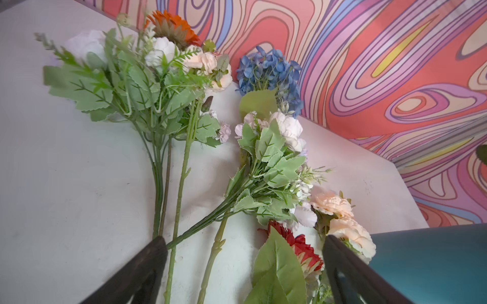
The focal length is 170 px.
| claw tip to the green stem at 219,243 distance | 131 millimeters. |
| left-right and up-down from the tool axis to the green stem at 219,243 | Left: 30 millimeters / down: 101 millimeters. |
